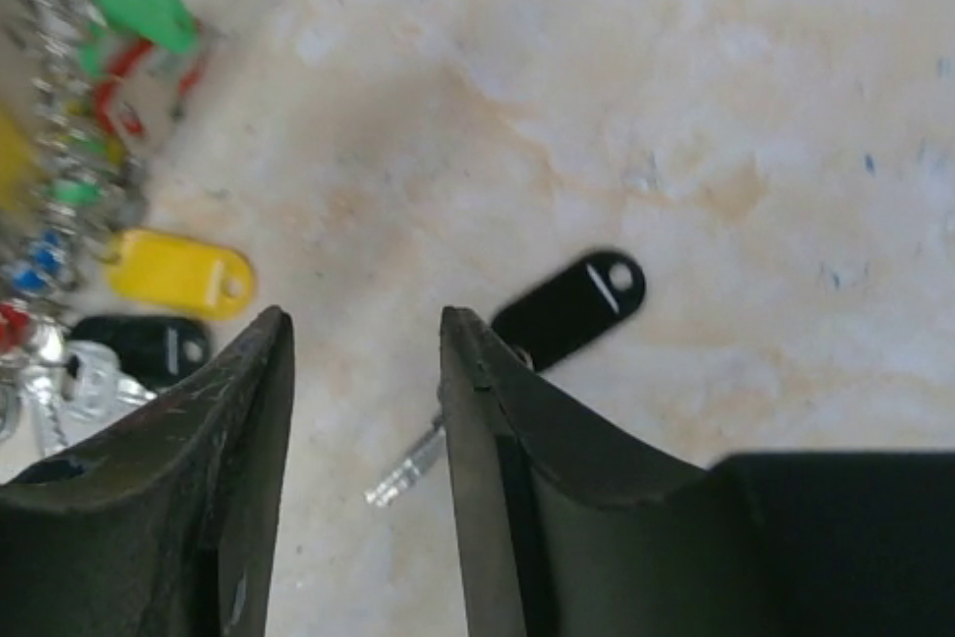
Question: If something is placed just left of the yellow tag @ x=169, y=270 in the picture, is it on the side of the yellow tag @ x=169, y=270 that faces the black-tagged key @ x=594, y=293?
Answer: No

Question: Nudge the yellow tag @ x=169, y=270 a little rightward in the picture: are the black-tagged key @ x=594, y=293 and the yellow tag @ x=169, y=270 then closer together or further apart?
Answer: Closer together

